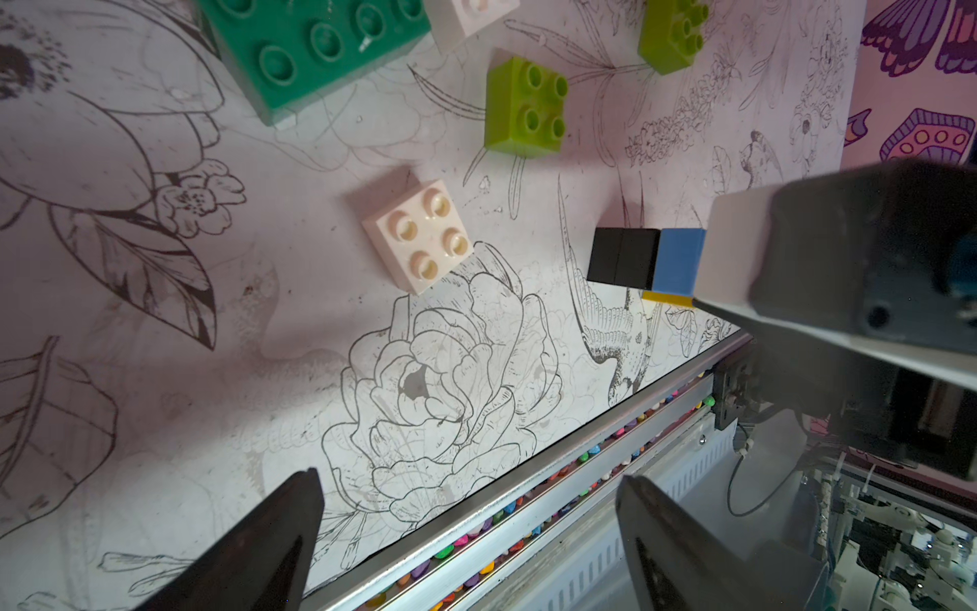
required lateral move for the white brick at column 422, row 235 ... Left
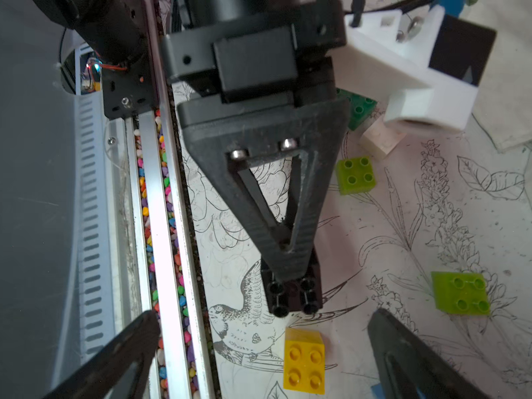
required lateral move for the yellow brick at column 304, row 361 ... Right
